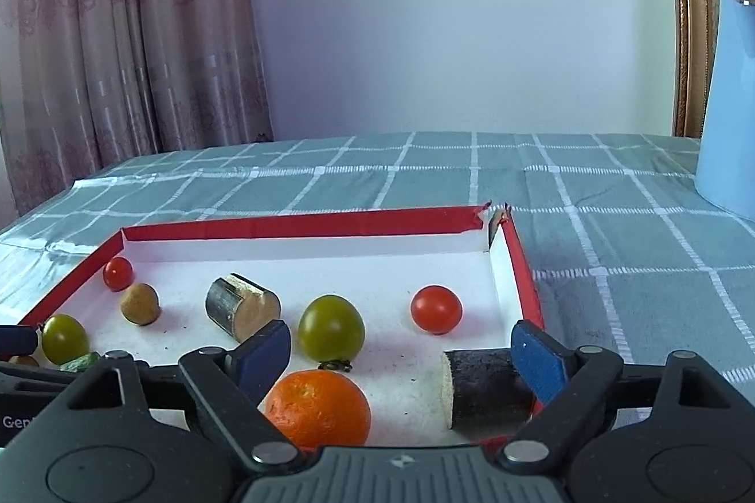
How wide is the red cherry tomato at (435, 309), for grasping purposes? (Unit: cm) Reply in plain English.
Maybe 2.9 cm.
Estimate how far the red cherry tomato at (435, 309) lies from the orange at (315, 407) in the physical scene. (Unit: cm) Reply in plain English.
Around 9.7 cm.
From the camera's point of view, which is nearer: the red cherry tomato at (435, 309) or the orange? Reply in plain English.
Closer: the orange
